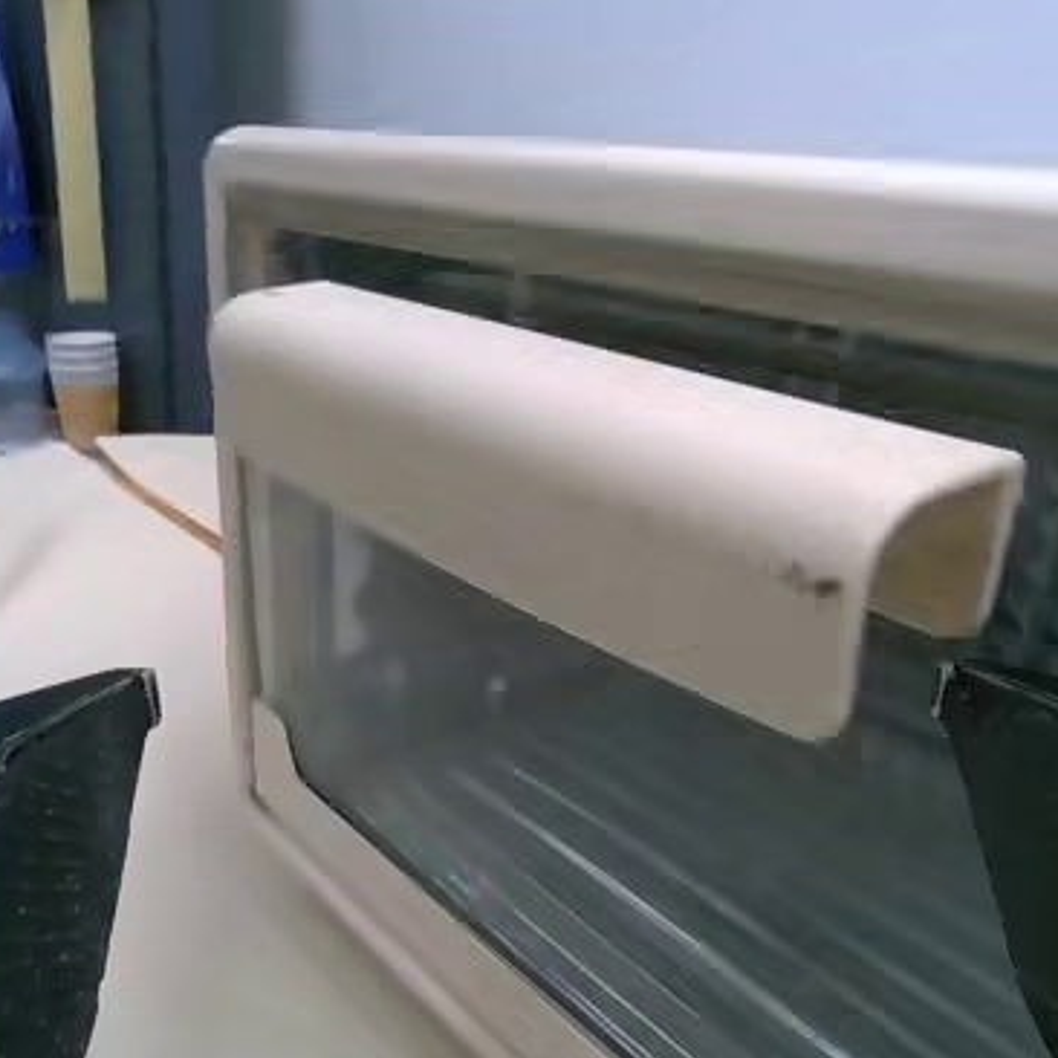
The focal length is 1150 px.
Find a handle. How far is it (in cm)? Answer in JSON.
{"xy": [605, 487], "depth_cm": 12.5}
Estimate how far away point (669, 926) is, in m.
0.25
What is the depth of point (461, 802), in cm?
28.9
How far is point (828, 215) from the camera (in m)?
0.14
